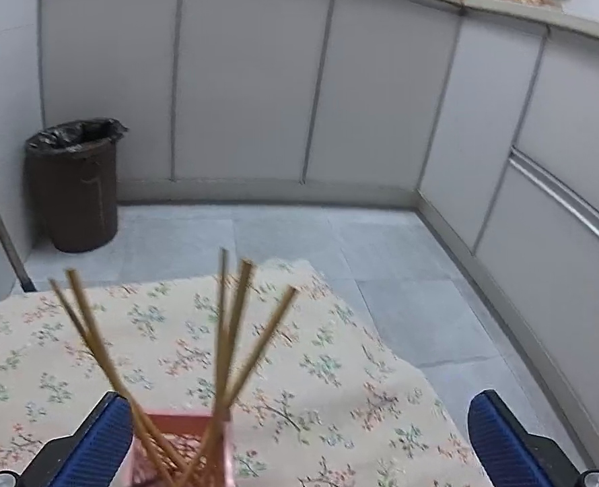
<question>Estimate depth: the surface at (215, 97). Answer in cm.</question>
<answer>111.2 centimeters</answer>
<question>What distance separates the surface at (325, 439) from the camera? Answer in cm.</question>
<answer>38.6 centimeters</answer>
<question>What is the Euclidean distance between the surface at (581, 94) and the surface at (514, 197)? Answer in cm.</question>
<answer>31.9 centimeters</answer>
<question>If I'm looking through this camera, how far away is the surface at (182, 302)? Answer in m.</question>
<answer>0.506 meters</answer>
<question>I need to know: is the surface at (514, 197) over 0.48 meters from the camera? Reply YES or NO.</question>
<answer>YES</answer>
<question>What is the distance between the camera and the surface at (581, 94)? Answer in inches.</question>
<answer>26.9 inches</answer>
